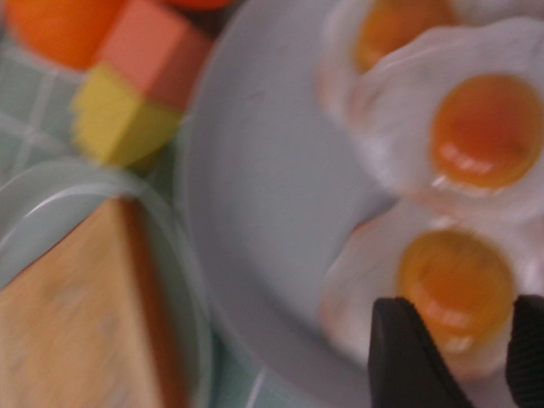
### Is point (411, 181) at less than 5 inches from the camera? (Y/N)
N

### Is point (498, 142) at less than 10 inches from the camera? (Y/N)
Y

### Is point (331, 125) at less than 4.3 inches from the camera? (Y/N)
N

